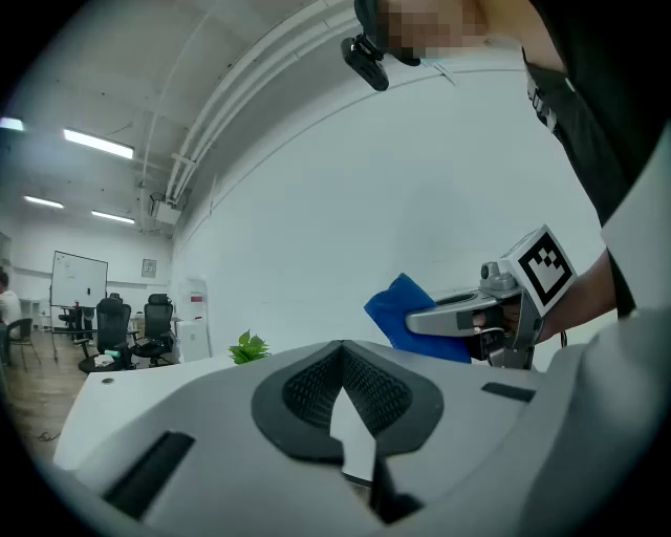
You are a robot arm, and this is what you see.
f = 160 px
**Question:** The point at [415, 147] or the point at [267, 317]: which one is farther away from the camera?
**Answer:** The point at [267, 317]

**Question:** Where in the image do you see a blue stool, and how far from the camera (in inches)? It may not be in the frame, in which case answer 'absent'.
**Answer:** absent

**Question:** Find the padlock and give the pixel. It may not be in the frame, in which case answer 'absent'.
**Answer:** absent

**Question:** Where in the image can you see the plant? It may not be in the frame, in which case answer 'absent'.
**Answer:** [249, 347]

**Question:** is the point at [294, 202] more distant from the lens than the point at [359, 298]
**Answer:** Yep

